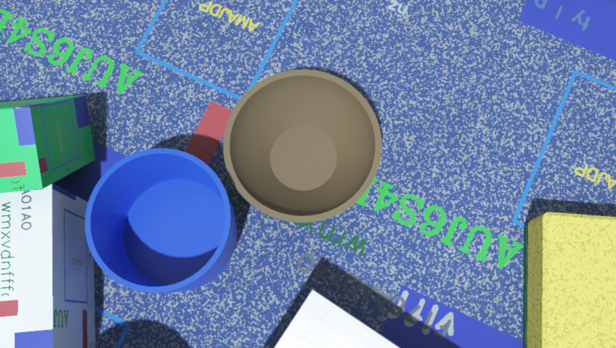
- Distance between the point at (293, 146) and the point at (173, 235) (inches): 3
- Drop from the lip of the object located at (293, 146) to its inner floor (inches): 1
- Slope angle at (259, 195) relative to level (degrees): 63
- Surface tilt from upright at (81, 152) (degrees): 0
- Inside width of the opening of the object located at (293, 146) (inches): 3
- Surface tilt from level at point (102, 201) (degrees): 88
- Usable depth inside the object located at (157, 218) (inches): 2
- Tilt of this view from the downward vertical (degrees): 13
